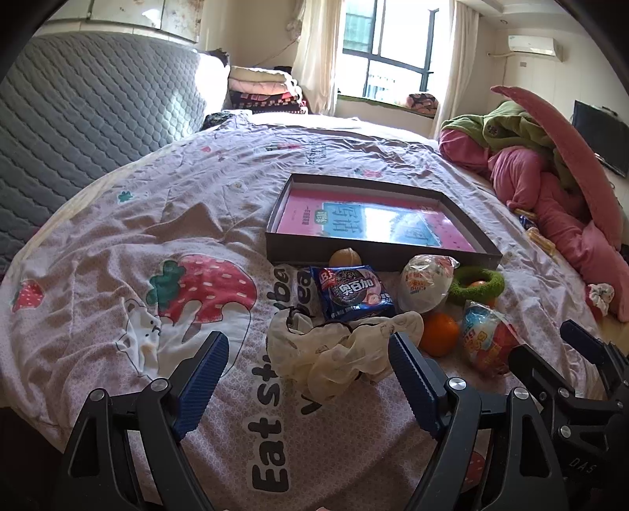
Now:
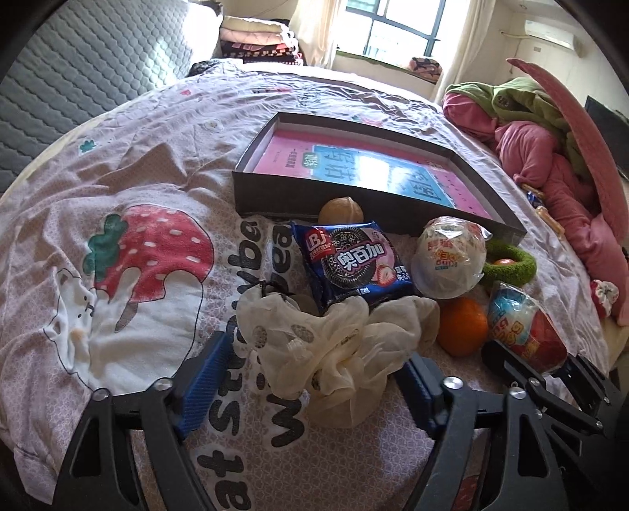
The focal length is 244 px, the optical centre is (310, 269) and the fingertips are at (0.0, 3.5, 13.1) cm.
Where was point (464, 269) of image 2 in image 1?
[431, 291]
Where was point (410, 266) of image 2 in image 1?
[397, 292]
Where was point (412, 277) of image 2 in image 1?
[397, 299]
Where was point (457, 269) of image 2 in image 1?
[425, 291]
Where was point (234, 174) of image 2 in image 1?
[266, 234]
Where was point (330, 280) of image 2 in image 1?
[333, 301]
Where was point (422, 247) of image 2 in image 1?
[402, 279]
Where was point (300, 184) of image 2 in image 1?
[315, 241]
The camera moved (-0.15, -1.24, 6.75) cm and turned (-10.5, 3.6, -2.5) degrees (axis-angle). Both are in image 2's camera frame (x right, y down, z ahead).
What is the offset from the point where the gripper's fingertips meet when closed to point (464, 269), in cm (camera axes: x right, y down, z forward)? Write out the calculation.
Match in image 1: (431, 291)
Lens distortion: too large to triangulate
Depth ≈ 12.4 cm
Right of the camera ≈ 9.2 cm
Down from the camera ≈ 0.0 cm
From the fingertips = (right, down, depth) − fingertips = (9.2, 0.0, 12.4) − (0.0, 3.5, 13.1) = (9.2, -3.5, -0.7) cm
If I closed now, would that point be between the fingertips? no
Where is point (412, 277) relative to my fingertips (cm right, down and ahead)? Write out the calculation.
Match in image 1: (397, 299)
Lens distortion: small
With the camera's turn undone = (397, 299) rotated by (10.5, -3.6, 2.5) degrees = (379, 257)
Parallax in x = 379 − 412 = -33 px
Pixels from centre = 379 − 310 = 69 px
Depth = (focal length × move right − pixels from centre × move ahead) / parallax = (244 × (-0.15) − 69 × 6.75) / (-33) = (-36.6 − 465.75) / (-33) = -502.35 / (-33) = 15.2 cm
Right of the camera ≈ 6.8 cm
Down from the camera ≈ 0.5 cm
From the fingertips = (right, down, depth) − fingertips = (6.8, 0.5, 15.2) − (0.0, 3.5, 13.1) = (6.8, -3.0, 2.1) cm
If I closed now, would that point be between the fingertips? no
